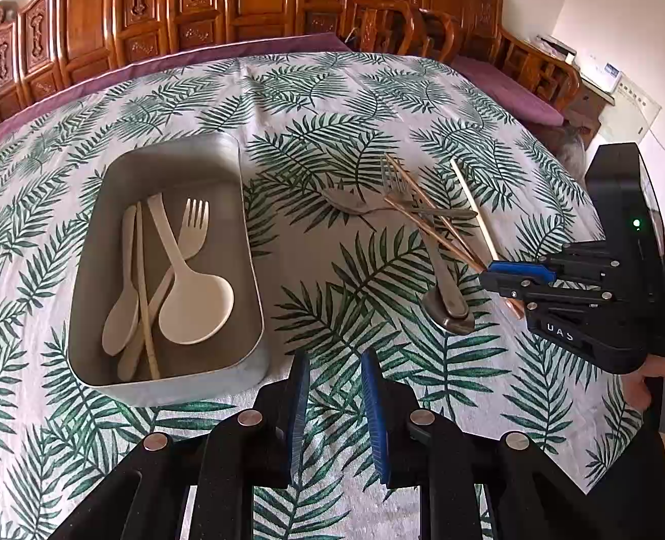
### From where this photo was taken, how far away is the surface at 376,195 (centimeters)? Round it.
30 cm

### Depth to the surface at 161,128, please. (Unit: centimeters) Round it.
34 cm

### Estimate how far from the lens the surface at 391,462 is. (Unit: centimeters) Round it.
6 cm

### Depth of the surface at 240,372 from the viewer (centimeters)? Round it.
15 cm

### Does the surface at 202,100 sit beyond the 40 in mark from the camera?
no

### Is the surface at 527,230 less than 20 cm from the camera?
no

